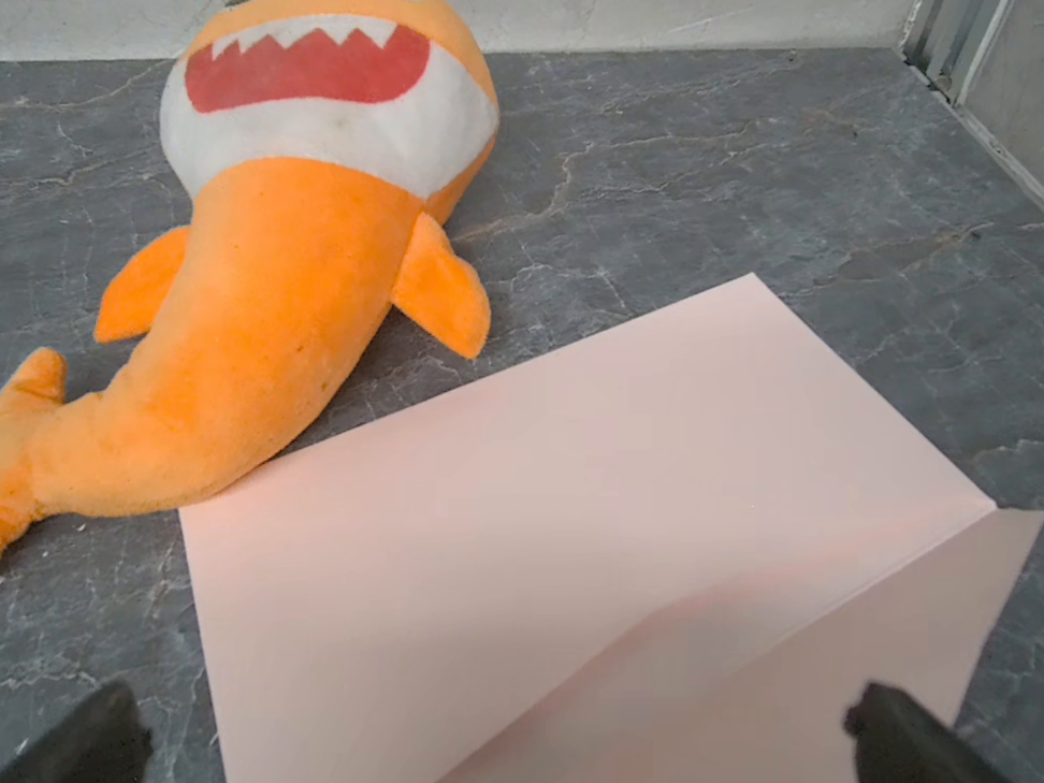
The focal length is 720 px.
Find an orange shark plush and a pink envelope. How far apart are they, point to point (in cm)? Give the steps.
Orange shark plush: at (245, 328), depth ≈ 18.8 cm
Pink envelope: at (524, 494), depth ≈ 21.5 cm
Difference across the image ≈ 8.7 cm
Depth difference = 21.5 − 18.8 = 2.7 cm
Distance = √(difference across the image² + depth difference²) = √(8.7² + 2.7²) = 9.1 cm
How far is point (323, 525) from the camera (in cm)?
20.6
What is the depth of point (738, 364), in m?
0.252
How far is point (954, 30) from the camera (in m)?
0.452
